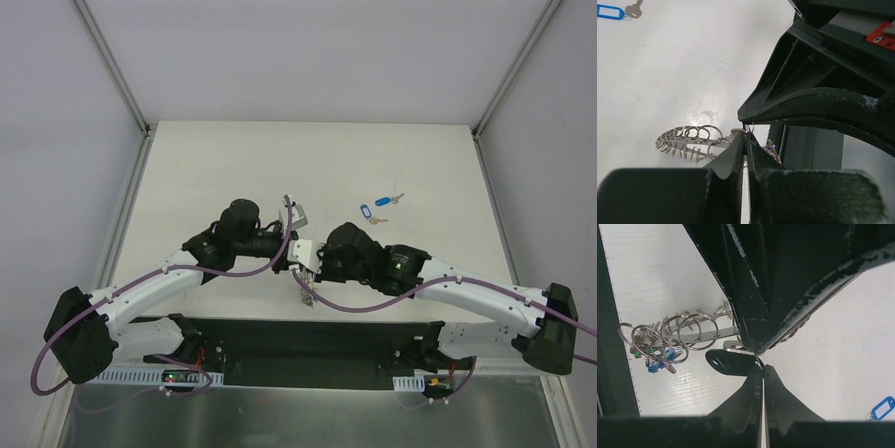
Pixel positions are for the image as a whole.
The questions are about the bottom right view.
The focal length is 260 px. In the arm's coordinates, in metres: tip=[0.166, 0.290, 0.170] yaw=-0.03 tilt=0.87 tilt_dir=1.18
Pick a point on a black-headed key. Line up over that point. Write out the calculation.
Black-headed key: pixel (726, 362)
Where the gripper would land: (712, 344)
Error right in the image ≈ -0.015 m, ignoring height (the point only appears right of the landing spot because of the viewpoint)
Error up in the image ≈ 0.002 m
Image right, in the arm's axes = (cos(yaw), sin(yaw)) = (cos(-0.03), sin(-0.03)) = (1.000, -0.030)
Image up, in the arm's axes = (-sin(yaw), cos(yaw)) = (0.030, 1.000)
Move = error right × image right + error up × image up = -0.015 × (1.000, -0.030) + 0.002 × (0.030, 1.000) = (-0.015, 0.002) m
Goal = tip + move = (0.166, 0.290) + (-0.015, 0.002) = (0.151, 0.292) m
Distance to move = √((-0.015)² + 0.002²) = 0.015 m
Lined up already (within 0.02 m)? 0.015 < 0.02, so yes
